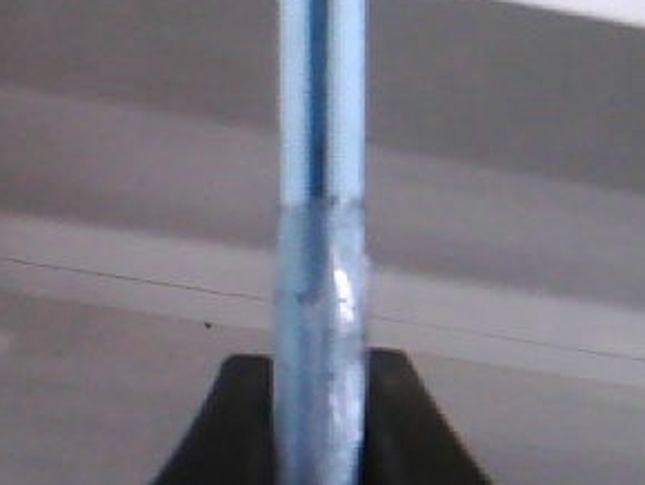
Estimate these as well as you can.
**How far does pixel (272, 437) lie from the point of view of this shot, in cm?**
About 10.0 cm from the camera.

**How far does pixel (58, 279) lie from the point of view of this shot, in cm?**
About 62.0 cm from the camera.

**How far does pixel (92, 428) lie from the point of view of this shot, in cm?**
About 53.0 cm from the camera.

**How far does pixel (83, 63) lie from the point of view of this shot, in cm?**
About 54.2 cm from the camera.

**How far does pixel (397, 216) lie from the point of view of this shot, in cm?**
About 59.5 cm from the camera.

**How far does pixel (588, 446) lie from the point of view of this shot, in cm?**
About 62.7 cm from the camera.

